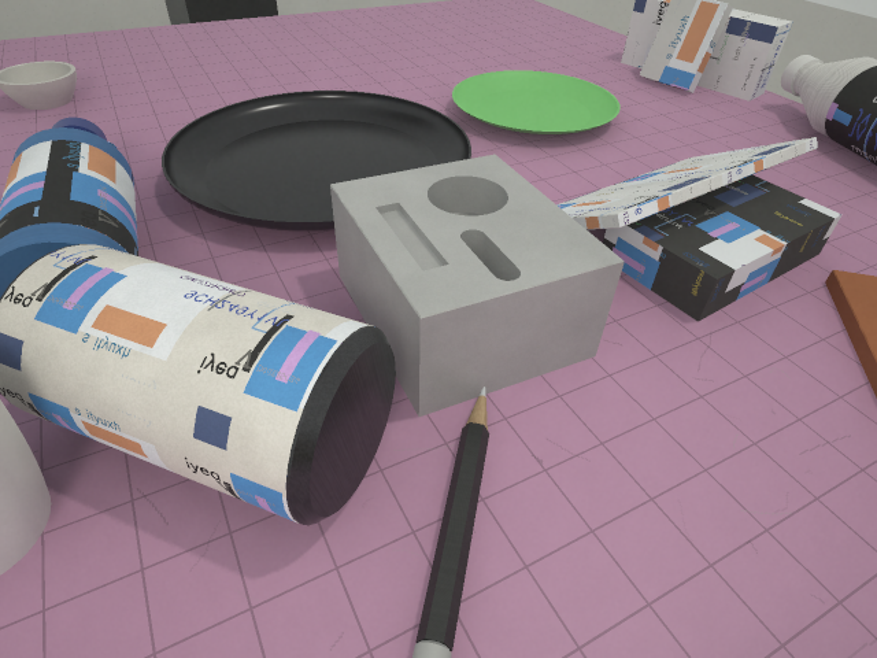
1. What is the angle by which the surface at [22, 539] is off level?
81°.
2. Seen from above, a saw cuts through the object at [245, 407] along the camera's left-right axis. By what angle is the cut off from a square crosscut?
70°.
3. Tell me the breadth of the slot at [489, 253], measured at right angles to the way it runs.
0.4in.
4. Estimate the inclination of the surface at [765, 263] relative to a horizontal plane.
89°.
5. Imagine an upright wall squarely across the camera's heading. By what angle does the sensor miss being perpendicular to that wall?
48°.
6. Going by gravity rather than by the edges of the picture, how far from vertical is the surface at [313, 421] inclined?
34°.
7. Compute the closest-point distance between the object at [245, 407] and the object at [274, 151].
3.1in.
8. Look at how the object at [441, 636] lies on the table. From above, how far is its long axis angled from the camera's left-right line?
78°.
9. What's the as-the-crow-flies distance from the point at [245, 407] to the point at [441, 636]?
3.3in.
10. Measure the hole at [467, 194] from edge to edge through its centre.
1.5in.
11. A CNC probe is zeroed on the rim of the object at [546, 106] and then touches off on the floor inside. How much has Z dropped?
0.4in.
